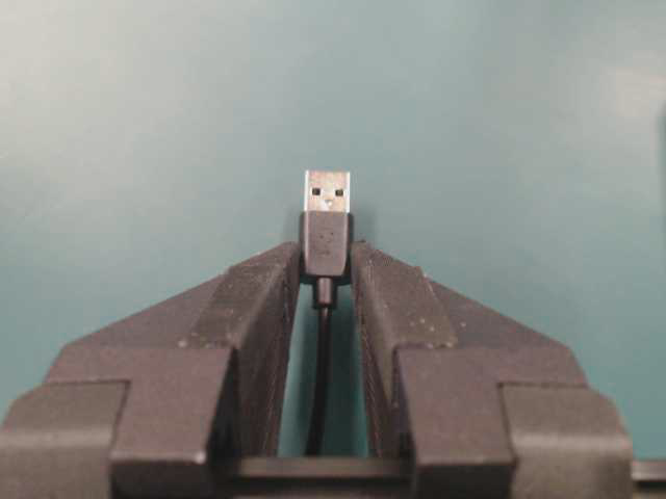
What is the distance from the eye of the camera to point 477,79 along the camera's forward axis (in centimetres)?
18.3

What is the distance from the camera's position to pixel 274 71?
18.3 cm

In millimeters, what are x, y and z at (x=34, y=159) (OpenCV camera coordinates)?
(-77, -26, 177)

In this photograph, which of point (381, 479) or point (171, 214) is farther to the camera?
point (171, 214)

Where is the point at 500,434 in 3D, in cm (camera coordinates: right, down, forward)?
(1.8, 1.9, 7.2)

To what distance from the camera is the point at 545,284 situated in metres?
0.166

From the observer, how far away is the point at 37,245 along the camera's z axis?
0.171 metres

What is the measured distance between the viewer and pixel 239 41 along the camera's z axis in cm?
18.5

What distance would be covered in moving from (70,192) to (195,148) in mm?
34

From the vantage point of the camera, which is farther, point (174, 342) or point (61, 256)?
point (61, 256)

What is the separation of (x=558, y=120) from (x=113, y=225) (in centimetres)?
12.0

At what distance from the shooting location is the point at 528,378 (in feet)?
0.266

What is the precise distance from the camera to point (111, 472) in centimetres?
6.8

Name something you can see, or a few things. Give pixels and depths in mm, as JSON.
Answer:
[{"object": "USB", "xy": [328, 193], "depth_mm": 169}]

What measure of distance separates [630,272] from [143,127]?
0.423 ft

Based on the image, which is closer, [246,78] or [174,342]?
[174,342]

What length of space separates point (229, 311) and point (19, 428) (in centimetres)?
3.8

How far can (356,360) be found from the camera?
0.162 m
